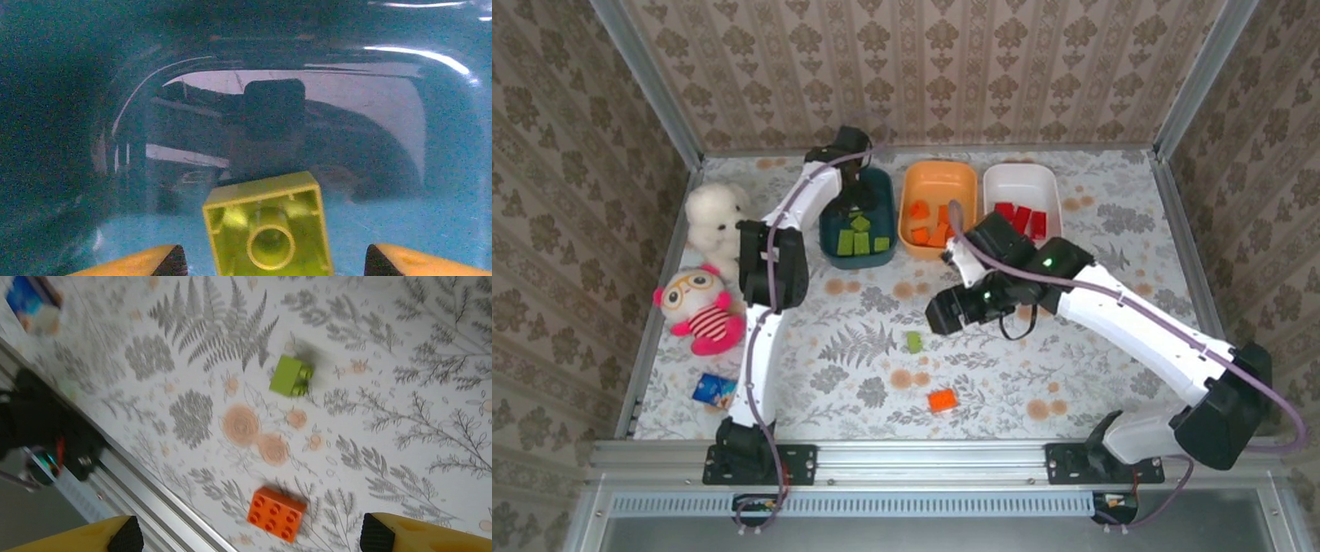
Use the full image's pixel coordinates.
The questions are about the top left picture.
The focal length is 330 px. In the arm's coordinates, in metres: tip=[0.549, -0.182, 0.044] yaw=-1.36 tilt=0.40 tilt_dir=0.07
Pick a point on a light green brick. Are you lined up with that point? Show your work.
Light green brick: pixel (271, 241)
Spot straight below the gripper: (275, 259)
Error right in the image ≈ -0.001 m
Error up in the image ≈ 0.004 m
Image right, in the arm's axes = (cos(yaw), sin(yaw)) = (cos(-1.36), sin(-1.36)) = (0.209, -0.978)
Image up, in the arm's axes = (-sin(yaw), cos(yaw)) = (0.978, 0.209)
Move = error right × image right + error up × image up = -0.001 × (0.209, -0.978) + 0.004 × (0.978, 0.209) = (0.004, 0.002) m
Goal = tip + move = (0.549, -0.182) + (0.004, 0.002) = (0.553, -0.180) m
Distance to move = √(0.004² + 0.002²) = 0.004 m
Lined up (within 0.02 m)? 0.004 < 0.02, so yes
